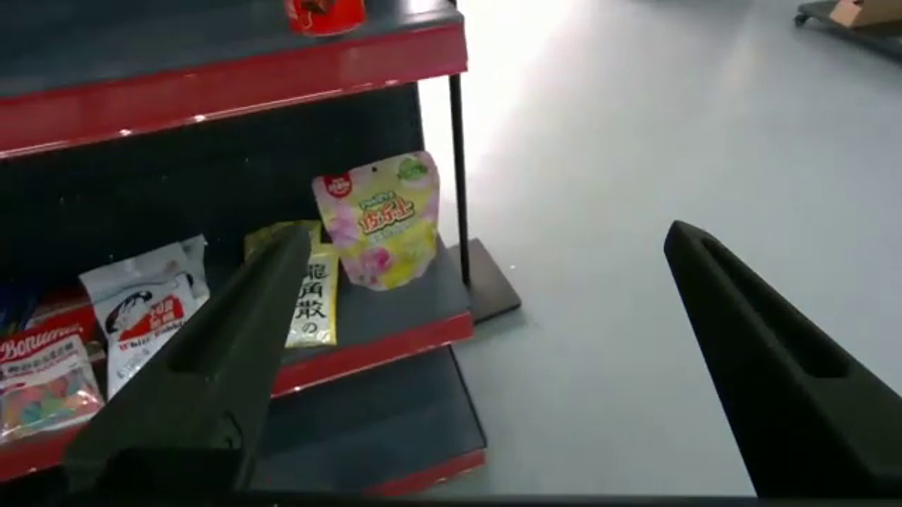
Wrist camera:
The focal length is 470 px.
Pulling a string tight with the white pouch at pixel x=141, y=302 as the anchor and the pink-and-green pouch at pixel x=378, y=217 as the far end, which way does it stretch in the image, right or left?
right
To make space for a caption beside the pink-and-green pouch at pixel x=378, y=217, away from the white pouch at pixel x=141, y=302, should the image be padded on the left or right edge?
right
